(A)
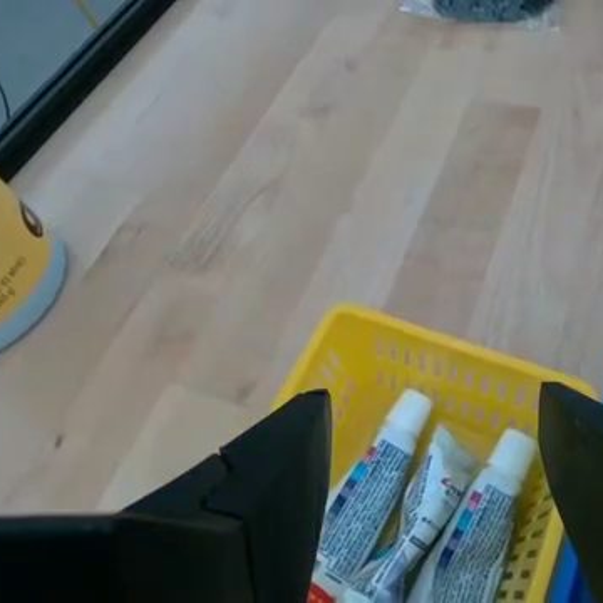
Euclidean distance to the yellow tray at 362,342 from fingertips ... 13.6 centimetres
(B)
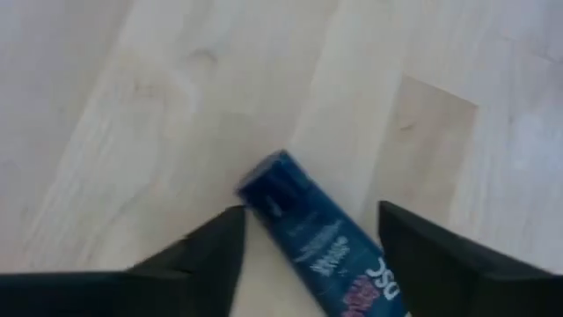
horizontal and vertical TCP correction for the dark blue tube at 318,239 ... 0.3 centimetres right / 0.8 centimetres down
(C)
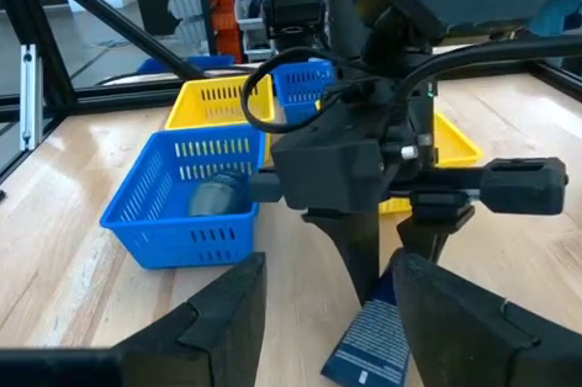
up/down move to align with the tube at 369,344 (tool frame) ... 10.5 centimetres down
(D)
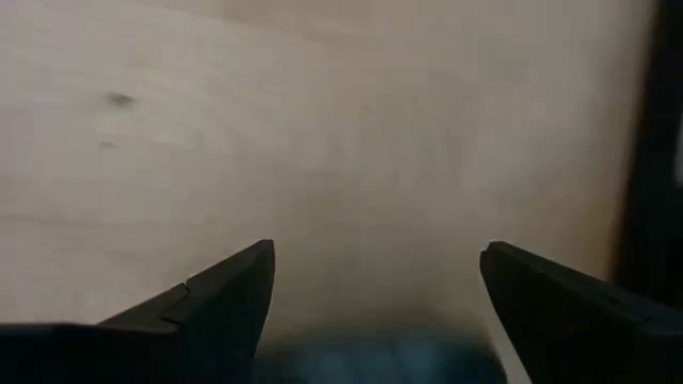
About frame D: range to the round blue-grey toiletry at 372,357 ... 13.0 centimetres
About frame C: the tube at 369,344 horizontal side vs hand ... Right
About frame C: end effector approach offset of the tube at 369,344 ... 9.3 centimetres
